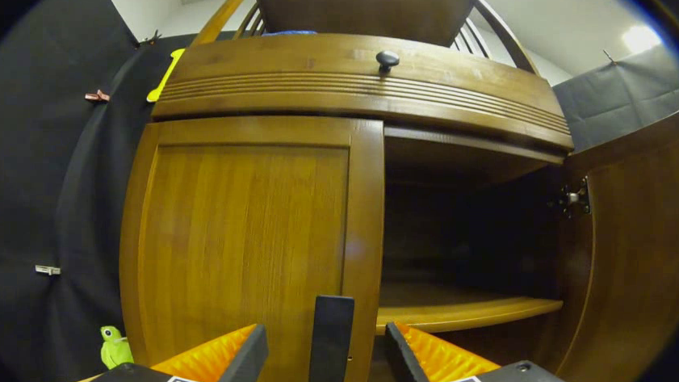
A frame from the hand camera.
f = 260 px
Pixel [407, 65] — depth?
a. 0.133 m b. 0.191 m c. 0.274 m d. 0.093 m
c
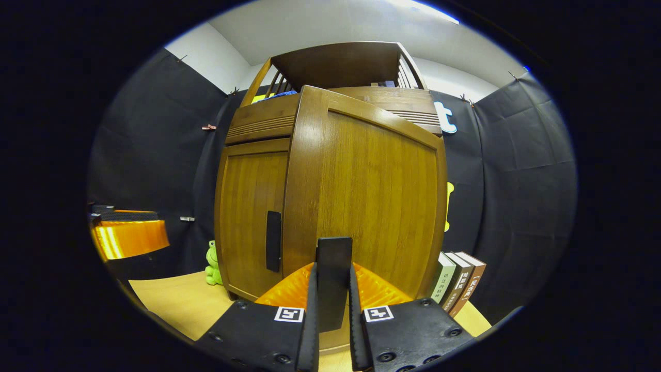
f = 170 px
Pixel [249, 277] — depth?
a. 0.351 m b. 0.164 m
a
